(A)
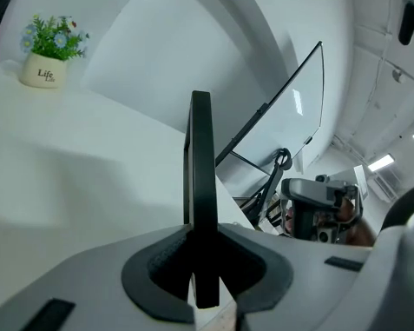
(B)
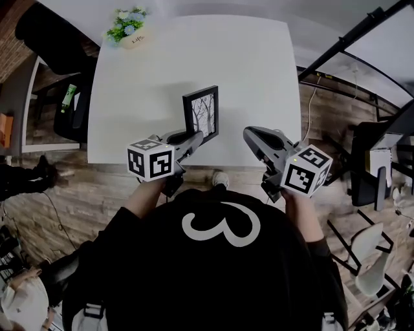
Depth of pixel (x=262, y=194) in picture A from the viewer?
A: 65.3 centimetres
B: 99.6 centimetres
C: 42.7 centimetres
B
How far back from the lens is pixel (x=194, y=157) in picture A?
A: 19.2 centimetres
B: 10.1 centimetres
B
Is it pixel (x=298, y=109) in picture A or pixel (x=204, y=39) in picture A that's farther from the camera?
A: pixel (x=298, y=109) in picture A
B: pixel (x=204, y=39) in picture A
A
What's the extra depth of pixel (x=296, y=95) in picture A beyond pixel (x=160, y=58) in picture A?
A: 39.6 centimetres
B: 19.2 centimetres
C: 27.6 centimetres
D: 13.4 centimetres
B
